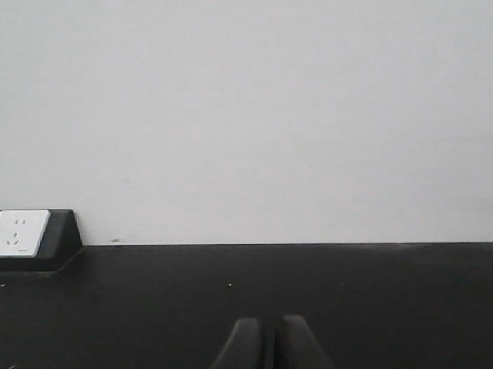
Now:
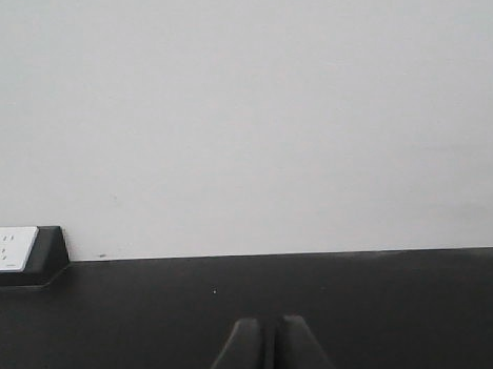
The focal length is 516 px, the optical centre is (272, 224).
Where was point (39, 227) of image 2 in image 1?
[51, 211]
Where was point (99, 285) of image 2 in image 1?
[112, 273]
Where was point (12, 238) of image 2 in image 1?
[23, 221]
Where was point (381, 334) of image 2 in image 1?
[405, 338]
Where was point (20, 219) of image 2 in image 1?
[31, 201]
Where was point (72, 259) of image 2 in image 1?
[85, 243]
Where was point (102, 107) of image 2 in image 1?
[115, 88]
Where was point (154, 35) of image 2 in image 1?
[169, 12]
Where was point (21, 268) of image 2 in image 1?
[33, 254]
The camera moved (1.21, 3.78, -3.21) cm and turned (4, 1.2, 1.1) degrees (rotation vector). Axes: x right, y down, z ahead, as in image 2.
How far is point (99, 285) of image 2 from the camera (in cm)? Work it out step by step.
Match in image 1: (112, 273)
Lens distortion: small
With the camera's turn undone = (112, 273) rotated by (-4, -1.2, -1.1) degrees = (100, 313)
Shift in y = 313 - 285 = 28 px
Pixels from centre = 313 - 224 = 89 px
Depth = (focal length * move down - pixels from centre * move ahead) / shift = (516 * 3.78 - 89 * (-3.21)) / 28 = (1950.48 - (-285.69)) / 28 = 2236.17 / 28 = 79.9 cm
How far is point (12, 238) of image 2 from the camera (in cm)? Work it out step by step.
Match in image 1: (23, 221)
Lens distortion: small
With the camera's turn undone = (23, 221) rotated by (-4, -1.2, -1.1) degrees = (9, 262)
Shift in y = 262 - 238 = 24 px
Pixels from centre = 262 - 224 = 38 px
Depth = (focal length * move down - pixels from centre * move ahead) / shift = (516 * 3.78 - 38 * (-3.21)) / 24 = (1950.48 - (-121.98)) / 24 = 2072.46 / 24 = 86.4 cm
